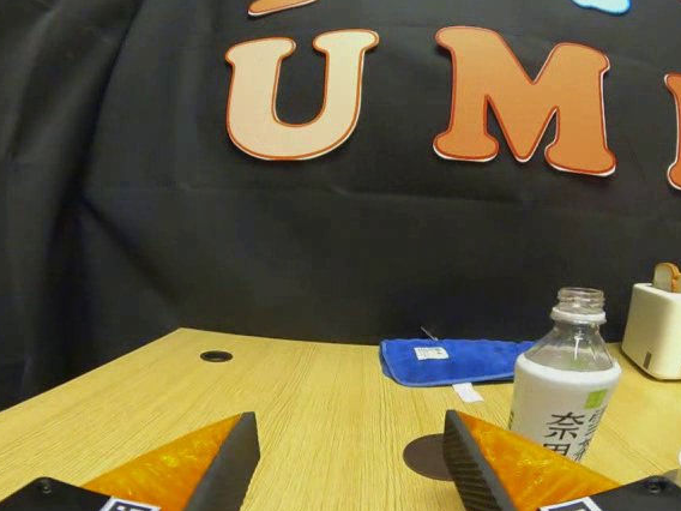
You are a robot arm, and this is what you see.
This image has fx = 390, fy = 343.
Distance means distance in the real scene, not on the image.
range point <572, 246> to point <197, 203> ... 71.8 centimeters
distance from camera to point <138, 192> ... 70.1 centimeters
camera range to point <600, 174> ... 61.4 centimeters
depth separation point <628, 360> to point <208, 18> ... 14.9 centimeters
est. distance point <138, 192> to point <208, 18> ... 47.8 centimeters
